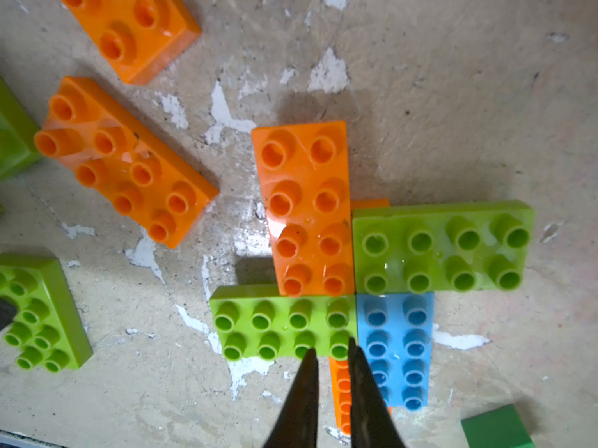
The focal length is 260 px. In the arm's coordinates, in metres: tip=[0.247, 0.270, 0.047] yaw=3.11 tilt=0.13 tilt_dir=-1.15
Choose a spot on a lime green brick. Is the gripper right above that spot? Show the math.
Lime green brick: pixel (283, 324)
Going straight down, the gripper lands at: (335, 328)
Offset right in the picture ≈ -0.024 m
Offset up in the picture ≈ -0.003 m
Picture right, in the arm's axes = (cos(yaw), sin(yaw)) = (cos(3.11), sin(3.11)) = (-1.000, 0.032)
Picture up, in the arm's axes = (-sin(yaw), cos(yaw)) = (-0.032, -1.000)
Move = offset right × picture right + offset up × picture up = -0.024 × (-1.000, 0.032) + (-0.003) × (-0.032, -1.000) = (0.024, 0.002) m
Target = tip + move = (0.247, 0.270) + (0.024, 0.002) = (0.271, 0.272) m
Length of the move = √(0.024² + 0.002²) = 0.024 m
Lined up (within 0.02 m)? 0.024 ≥ 0.02, so no
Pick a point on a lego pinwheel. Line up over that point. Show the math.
Lego pinwheel: pixel (396, 345)
Going straight down, the gripper lands at: (335, 328)
Offset right in the picture ≈ 0.026 m
Offset up in the picture ≈ -0.010 m
Picture right, in the arm's axes = (cos(yaw), sin(yaw)) = (cos(3.11), sin(3.11)) = (-1.000, 0.032)
Picture up, in the arm's axes = (-sin(yaw), cos(yaw)) = (-0.032, -1.000)
Move = offset right × picture right + offset up × picture up = 0.026 × (-1.000, 0.032) + (-0.010) × (-0.032, -1.000) = (-0.026, 0.011) m
Target = tip + move = (0.247, 0.270) + (-0.026, 0.011) = (0.221, 0.281) m
Length of the move = √((-0.026)² + 0.011²) = 0.028 m
Lined up already (within 0.02 m)? 0.028 ≥ 0.02, so no
